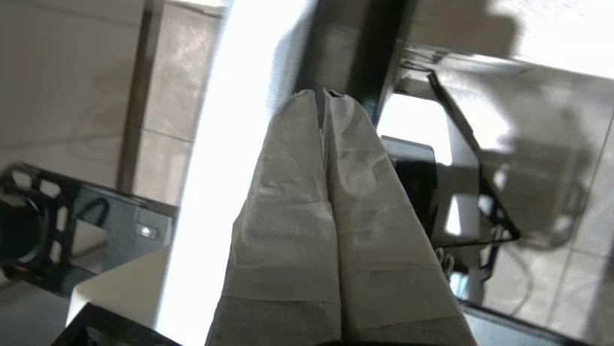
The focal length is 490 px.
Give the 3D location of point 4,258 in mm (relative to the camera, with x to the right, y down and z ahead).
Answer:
(-342, 97, 528)

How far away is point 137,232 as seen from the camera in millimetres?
558

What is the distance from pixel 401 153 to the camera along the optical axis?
1045 millimetres

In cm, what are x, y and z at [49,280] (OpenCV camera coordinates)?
(-32.2, 13.5, 59.2)

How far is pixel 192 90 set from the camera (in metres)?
1.405

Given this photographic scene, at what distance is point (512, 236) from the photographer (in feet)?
3.663

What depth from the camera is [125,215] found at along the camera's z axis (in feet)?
1.831

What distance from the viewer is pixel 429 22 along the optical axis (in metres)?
0.414

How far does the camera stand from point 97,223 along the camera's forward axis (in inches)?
22.58

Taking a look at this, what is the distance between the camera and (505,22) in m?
0.398

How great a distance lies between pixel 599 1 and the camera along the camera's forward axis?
376 mm

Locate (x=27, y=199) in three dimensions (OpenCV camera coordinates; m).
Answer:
(-0.338, 0.032, 0.565)
